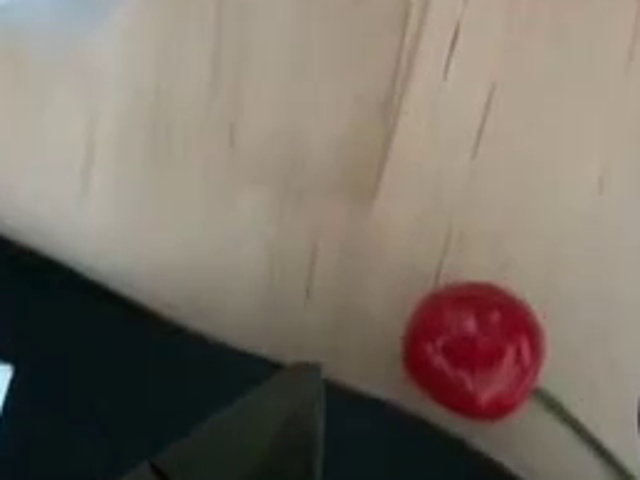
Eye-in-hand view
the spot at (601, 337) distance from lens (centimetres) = 14.7
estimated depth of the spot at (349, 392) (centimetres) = 13.8
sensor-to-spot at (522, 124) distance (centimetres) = 14.6
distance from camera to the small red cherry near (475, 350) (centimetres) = 13.1
